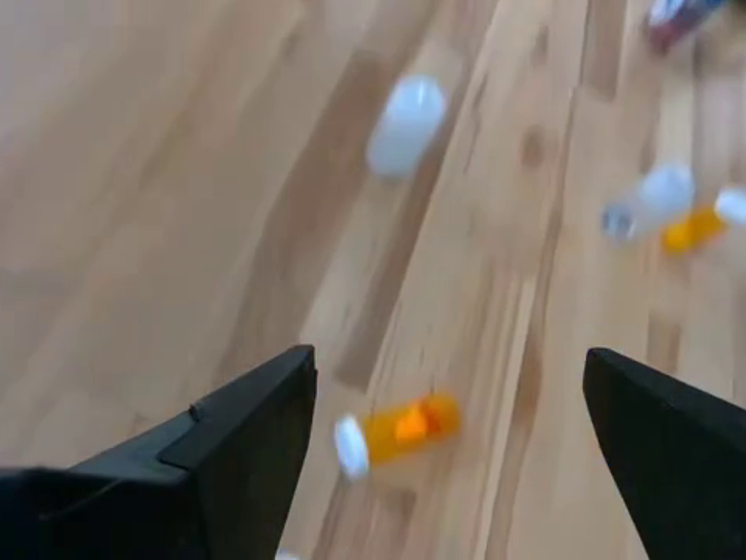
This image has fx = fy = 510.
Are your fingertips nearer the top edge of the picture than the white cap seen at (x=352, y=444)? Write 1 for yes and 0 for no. 1.
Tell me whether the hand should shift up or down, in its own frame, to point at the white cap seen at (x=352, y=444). Down.
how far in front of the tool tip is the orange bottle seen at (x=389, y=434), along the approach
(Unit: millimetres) 124 millimetres.
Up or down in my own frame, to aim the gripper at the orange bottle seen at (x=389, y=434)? Down.
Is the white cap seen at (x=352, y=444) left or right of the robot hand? Left.
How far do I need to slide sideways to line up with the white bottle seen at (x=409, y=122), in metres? Left by 0.014 metres.
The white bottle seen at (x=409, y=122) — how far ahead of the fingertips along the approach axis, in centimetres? 20.5 centimetres.
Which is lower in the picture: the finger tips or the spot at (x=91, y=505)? The spot at (x=91, y=505).
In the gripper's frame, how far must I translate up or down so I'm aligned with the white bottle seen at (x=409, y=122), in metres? Up by 0.044 metres.
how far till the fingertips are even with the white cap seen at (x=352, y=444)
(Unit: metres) 0.102 metres.
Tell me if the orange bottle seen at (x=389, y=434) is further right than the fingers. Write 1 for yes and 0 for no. 0
